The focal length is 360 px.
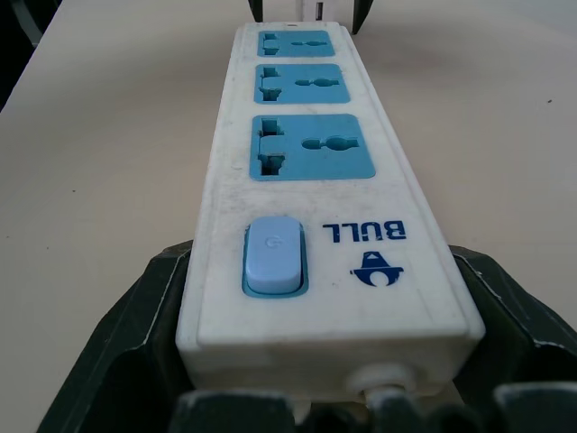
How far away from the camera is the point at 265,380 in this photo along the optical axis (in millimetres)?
66

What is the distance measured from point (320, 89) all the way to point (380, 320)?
0.09m

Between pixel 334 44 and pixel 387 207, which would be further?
pixel 334 44

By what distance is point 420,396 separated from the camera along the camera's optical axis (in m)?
0.07

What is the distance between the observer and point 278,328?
0.197 ft

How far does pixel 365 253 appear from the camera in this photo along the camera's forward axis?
0.231 ft

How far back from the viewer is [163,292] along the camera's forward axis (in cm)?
6.6

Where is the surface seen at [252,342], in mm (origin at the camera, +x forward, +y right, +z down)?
(59, -5, 21)

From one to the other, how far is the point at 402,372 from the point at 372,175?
4.5 centimetres

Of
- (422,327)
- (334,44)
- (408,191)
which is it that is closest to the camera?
(422,327)

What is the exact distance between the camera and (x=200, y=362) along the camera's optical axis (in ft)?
0.20

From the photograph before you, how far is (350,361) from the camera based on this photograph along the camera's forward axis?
0.06 metres

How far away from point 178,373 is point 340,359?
0.095 feet

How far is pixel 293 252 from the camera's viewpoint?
67 mm

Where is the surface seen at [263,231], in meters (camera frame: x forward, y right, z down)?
(0.070, -0.004, 0.003)

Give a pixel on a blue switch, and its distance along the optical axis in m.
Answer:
[274, 254], 0.067 m

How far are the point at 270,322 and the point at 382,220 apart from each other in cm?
3.3

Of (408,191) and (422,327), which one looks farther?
(408,191)
